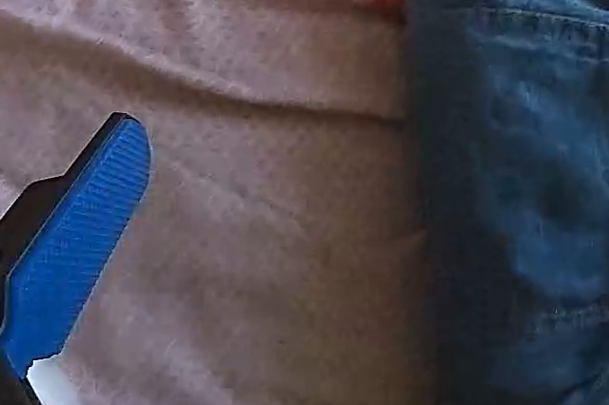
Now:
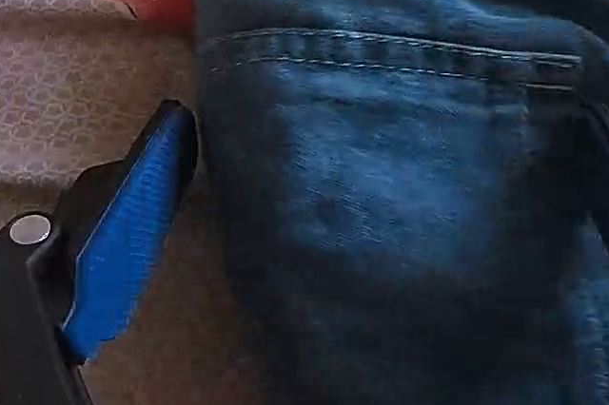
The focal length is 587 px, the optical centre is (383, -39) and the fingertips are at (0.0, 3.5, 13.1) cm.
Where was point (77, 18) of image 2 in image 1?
out of view
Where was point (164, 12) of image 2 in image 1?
[373, 3]
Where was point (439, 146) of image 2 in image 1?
[566, 79]
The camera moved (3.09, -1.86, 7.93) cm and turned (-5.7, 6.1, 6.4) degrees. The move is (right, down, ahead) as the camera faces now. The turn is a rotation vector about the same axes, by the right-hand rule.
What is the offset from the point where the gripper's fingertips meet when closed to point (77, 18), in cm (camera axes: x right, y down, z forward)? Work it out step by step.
In image 1: out of view, so can't triangulate
Estimated depth ≈ 13.7 cm
Right of the camera ≈ -7.9 cm
Down from the camera ≈ 1.5 cm
Offset = (right, down, depth) − fingertips = (-7.9, 1.5, 13.7) − (0.0, 3.5, 13.1) = (-7.9, -2.0, 0.6) cm
Between the fingers? no
